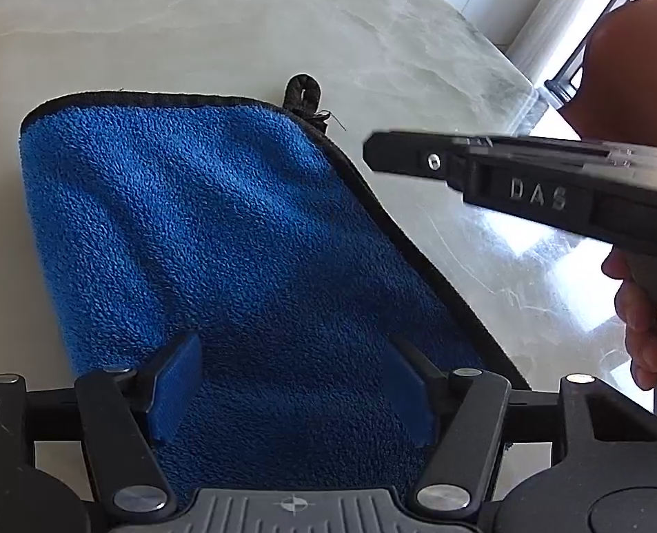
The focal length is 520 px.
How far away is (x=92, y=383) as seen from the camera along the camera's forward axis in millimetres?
92

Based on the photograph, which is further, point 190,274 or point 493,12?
point 493,12

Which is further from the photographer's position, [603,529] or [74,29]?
[74,29]

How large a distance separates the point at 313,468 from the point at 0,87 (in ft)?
0.739

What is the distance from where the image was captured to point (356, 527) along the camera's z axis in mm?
59

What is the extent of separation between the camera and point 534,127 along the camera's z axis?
1.200 ft

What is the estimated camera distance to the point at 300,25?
1.063 ft

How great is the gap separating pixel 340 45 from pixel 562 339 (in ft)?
0.767

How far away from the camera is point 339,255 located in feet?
0.652

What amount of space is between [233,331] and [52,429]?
0.284 feet

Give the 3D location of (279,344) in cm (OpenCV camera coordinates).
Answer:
(-1.6, 2.6, 17.0)

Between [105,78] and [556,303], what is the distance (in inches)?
10.62

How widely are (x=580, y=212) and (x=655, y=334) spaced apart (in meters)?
0.067

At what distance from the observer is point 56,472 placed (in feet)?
0.446

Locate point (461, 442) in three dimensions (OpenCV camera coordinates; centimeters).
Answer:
(2.2, 2.8, 7.8)

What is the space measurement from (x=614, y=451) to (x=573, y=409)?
0.055 feet

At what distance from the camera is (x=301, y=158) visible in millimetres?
218

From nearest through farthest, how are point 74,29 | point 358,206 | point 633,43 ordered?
point 358,206 → point 74,29 → point 633,43

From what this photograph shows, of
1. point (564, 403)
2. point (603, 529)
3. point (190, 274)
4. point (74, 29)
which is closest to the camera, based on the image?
point (603, 529)

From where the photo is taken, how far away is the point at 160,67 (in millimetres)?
253

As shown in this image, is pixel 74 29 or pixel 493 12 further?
pixel 493 12

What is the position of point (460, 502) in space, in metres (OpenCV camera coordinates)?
(0.018, 0.032, 0.063)

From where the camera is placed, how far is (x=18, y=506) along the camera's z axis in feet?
0.171
